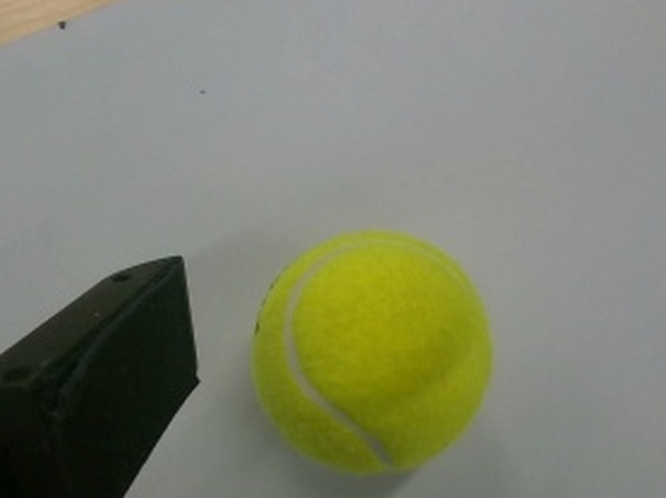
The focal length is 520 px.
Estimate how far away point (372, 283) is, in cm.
12.1
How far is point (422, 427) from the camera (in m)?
0.121
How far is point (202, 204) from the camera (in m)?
0.185
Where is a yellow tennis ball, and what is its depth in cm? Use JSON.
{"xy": [374, 348], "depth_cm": 11.6}
